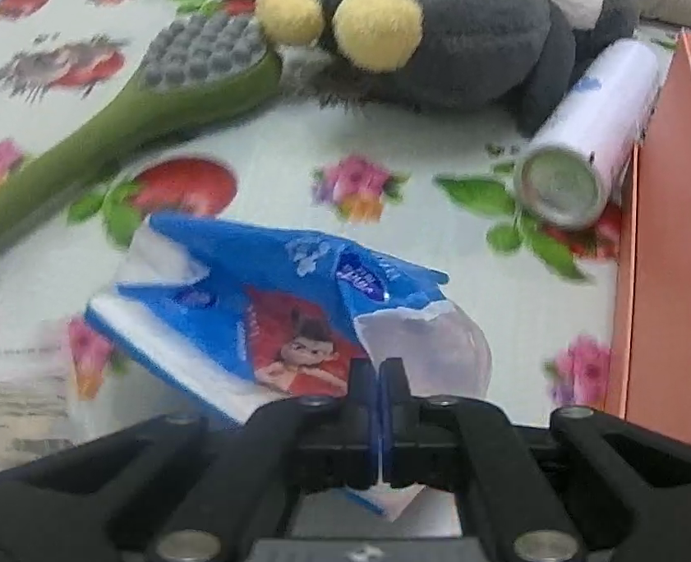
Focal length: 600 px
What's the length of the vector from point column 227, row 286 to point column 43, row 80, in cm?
35.1 cm

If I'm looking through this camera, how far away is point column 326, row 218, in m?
0.350 m

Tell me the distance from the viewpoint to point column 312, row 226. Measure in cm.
34.5 cm

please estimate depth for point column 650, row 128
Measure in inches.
13.3 in

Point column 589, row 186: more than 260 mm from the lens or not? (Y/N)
Y

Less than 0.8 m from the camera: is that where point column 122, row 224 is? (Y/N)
Y

